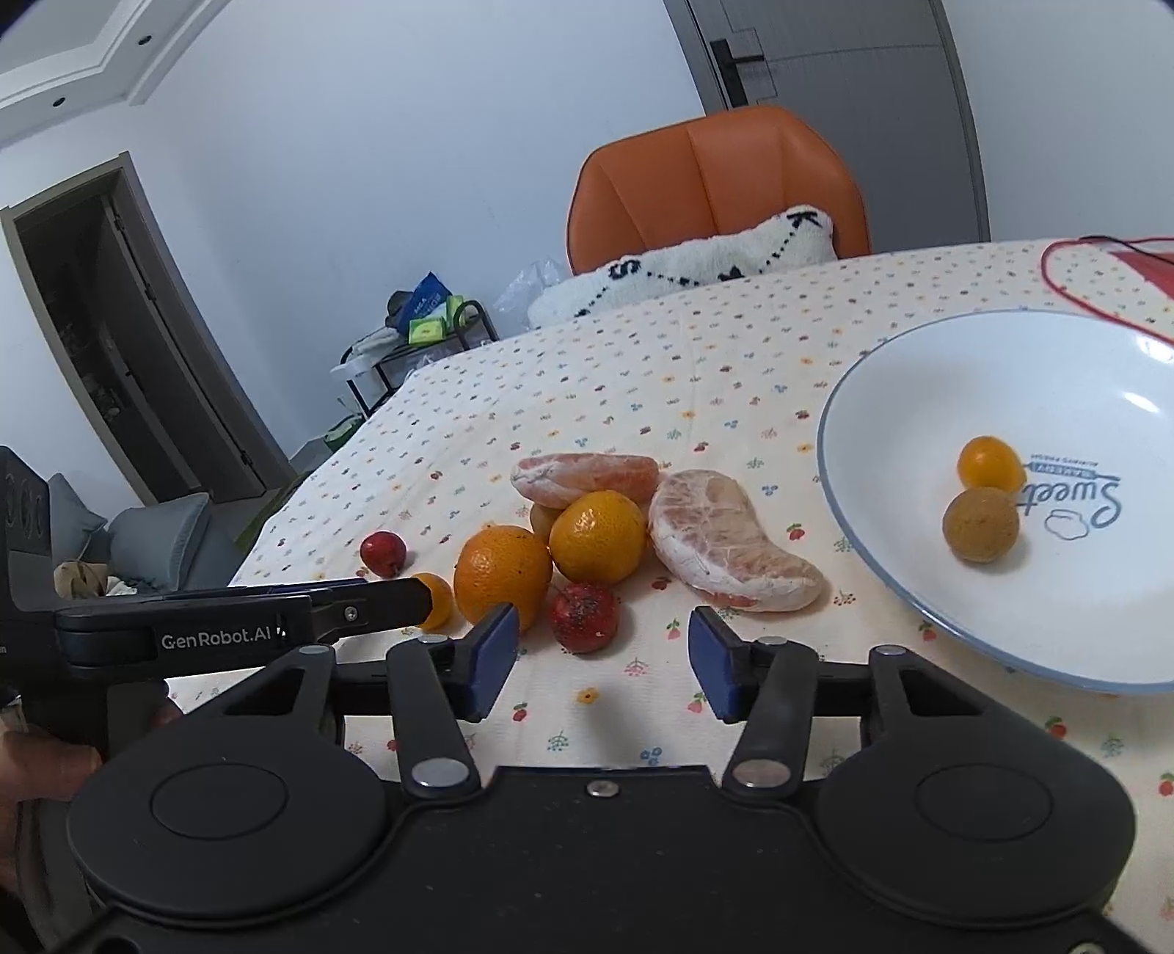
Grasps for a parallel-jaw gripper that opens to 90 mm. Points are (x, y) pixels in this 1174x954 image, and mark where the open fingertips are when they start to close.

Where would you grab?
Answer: [[914, 524], [1041, 558]]

